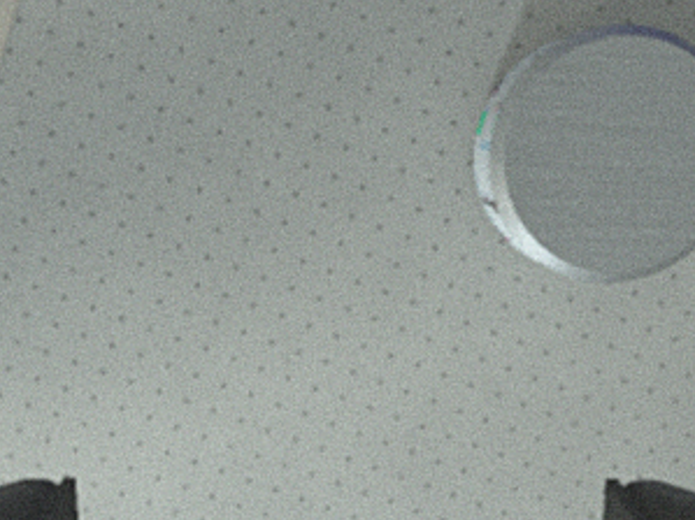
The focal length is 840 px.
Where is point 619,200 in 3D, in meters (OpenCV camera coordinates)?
(0.090, -0.019, 0.278)

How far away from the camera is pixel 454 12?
301mm

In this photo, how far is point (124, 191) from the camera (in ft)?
0.998

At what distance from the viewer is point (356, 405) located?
0.321 meters

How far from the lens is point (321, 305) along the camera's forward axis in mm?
314

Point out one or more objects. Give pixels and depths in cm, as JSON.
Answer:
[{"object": "can", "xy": [610, 152], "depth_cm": 27.6}]

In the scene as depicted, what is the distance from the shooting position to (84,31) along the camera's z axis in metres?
0.295

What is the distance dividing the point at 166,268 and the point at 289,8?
104 mm

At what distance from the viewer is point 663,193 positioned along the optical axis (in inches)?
10.97

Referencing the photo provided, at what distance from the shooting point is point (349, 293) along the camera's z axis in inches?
12.37

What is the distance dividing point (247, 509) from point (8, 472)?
94 mm

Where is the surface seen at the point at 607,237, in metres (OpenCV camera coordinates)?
(0.086, -0.007, 0.280)

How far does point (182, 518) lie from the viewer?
1.066 ft
